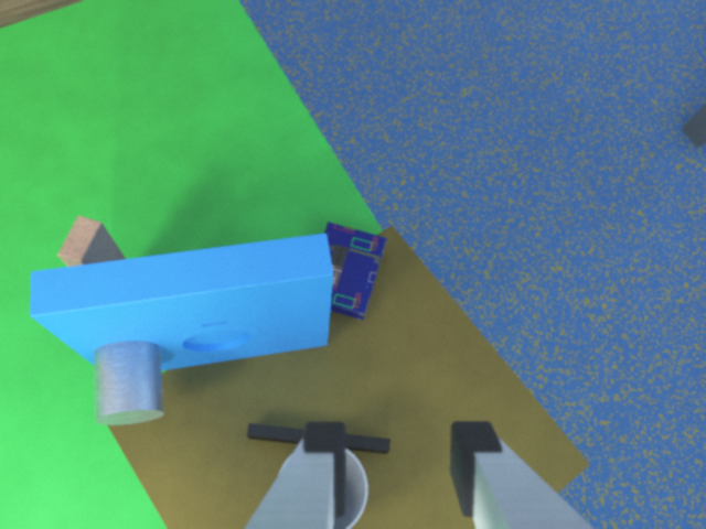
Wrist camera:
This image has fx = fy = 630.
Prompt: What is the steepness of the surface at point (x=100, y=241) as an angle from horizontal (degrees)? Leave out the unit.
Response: 90

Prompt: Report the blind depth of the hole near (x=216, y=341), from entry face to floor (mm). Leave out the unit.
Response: 6

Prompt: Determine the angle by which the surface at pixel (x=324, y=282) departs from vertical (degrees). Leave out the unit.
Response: 0

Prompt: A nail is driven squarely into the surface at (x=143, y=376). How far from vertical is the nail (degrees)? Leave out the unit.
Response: 41

